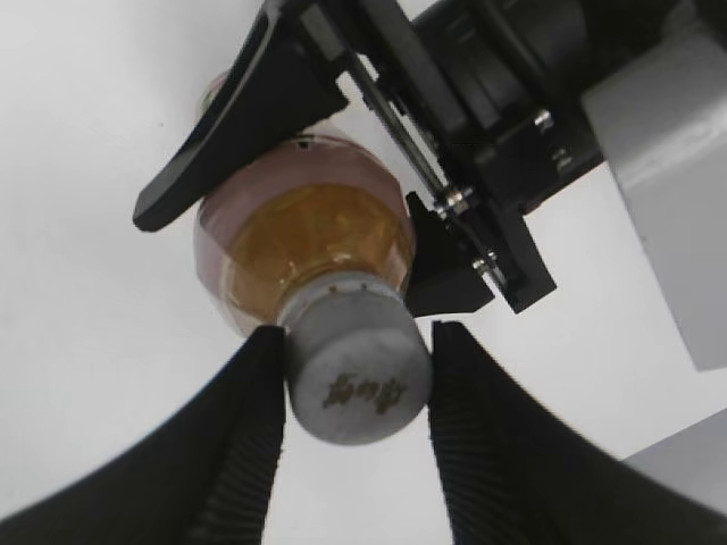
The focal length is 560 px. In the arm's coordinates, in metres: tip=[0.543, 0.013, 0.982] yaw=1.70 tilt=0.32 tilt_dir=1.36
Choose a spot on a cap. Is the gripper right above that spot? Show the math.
Cap: at (362, 382)
Going straight down, the gripper lands at: (360, 368)
Error right in the picture ≈ -0.003 m
Error up in the picture ≈ 0.007 m (measured in the arm's xy plane; from this camera angle, the point appears below the landing spot)
Picture right, in the arm's axes = (cos(yaw), sin(yaw)) = (cos(1.70), sin(1.70)) = (-0.129, 0.992)
Picture up, in the arm's axes = (-sin(yaw), cos(yaw)) = (-0.992, -0.129)
Move = error right · picture right + error up · picture up = -0.003 · (-0.129, 0.992) + 0.007 · (-0.992, -0.129) = (-0.007, -0.004) m
New position = tip + move = (0.543, 0.013) + (-0.007, -0.004) = (0.536, 0.009) m
Distance to move = √((-0.007)² + (-0.004)²) = 0.008 m
Lined up (within 0.02 m)? 0.008 < 0.02, so yes
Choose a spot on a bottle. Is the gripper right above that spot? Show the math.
Bottle: at (308, 244)
Going straight down, the gripper lands at: (360, 368)
Error right in the picture ≈ -0.004 m
Error up in the picture ≈ 0.018 m
Picture right, in the arm's axes = (cos(yaw), sin(yaw)) = (cos(1.70), sin(1.70)) = (-0.129, 0.992)
Picture up, in the arm's axes = (-sin(yaw), cos(yaw)) = (-0.992, -0.129)
Move = error right · picture right + error up · picture up = -0.004 · (-0.129, 0.992) + 0.018 · (-0.992, -0.129) = (-0.017, -0.006) m
New position = tip + move = (0.543, 0.013) + (-0.017, -0.006) = (0.526, 0.007) m
Distance to move = √((-0.017)² + (-0.006)²) = 0.018 m
Lined up (within 0.02 m)? 0.018 < 0.02, so yes
